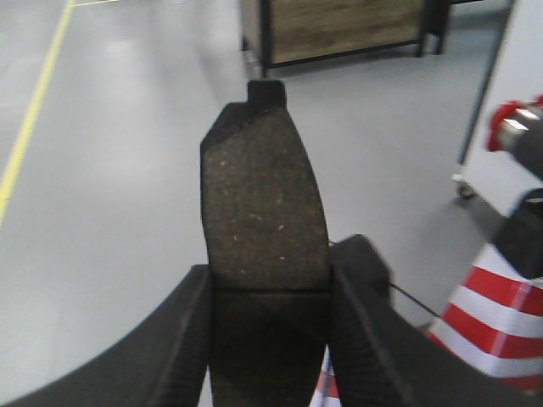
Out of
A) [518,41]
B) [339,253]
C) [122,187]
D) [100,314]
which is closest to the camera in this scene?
[339,253]

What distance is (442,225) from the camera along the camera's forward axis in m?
1.567

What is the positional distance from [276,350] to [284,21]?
249.5 centimetres

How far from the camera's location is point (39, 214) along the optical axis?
5.721ft

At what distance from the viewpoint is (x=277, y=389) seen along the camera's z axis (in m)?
0.132

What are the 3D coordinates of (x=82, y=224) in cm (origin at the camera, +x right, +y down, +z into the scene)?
(-74.9, 13.1, 168.2)

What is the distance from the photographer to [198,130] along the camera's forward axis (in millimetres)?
2205

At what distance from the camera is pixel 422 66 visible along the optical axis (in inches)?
105.50

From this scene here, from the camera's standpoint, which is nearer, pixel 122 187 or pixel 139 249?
pixel 139 249

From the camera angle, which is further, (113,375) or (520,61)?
(520,61)

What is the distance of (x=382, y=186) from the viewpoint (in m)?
1.767

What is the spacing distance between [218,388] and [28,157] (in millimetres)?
2310

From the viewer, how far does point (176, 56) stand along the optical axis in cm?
304.9

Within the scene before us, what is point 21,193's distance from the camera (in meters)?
1.860

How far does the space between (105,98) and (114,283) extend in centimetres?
149.9

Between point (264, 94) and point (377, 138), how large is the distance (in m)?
2.008

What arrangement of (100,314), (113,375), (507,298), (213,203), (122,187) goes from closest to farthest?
(113,375), (213,203), (507,298), (100,314), (122,187)

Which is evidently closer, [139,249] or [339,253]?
[339,253]

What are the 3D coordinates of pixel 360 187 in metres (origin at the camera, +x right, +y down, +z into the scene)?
(0.374, -0.015, 1.768)

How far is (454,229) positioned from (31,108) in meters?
2.398

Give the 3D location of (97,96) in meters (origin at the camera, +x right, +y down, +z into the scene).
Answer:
(-1.068, -0.586, 2.596)

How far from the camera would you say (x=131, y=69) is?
9.520ft

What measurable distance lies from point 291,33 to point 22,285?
6.135 feet
